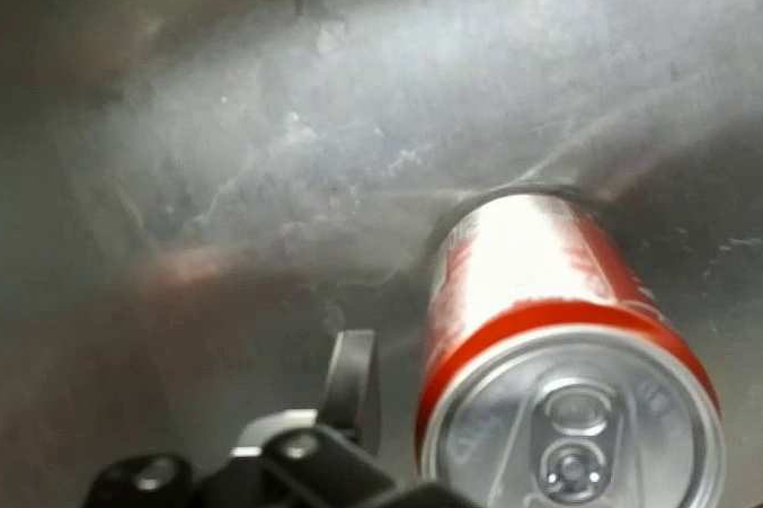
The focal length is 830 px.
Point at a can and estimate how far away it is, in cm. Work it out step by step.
Position in the image: (568, 425)
Edges: (425, 370), (703, 370)
Apparent size = 703 - 425 = 278 px
True size ≈ 5.0 cm
Distance from the camera = focal length · true size / apparent size = 830 · 5.0 / 278 = 14.9 cm
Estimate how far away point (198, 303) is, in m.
0.253
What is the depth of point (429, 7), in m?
0.228
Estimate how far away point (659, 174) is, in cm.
24.0
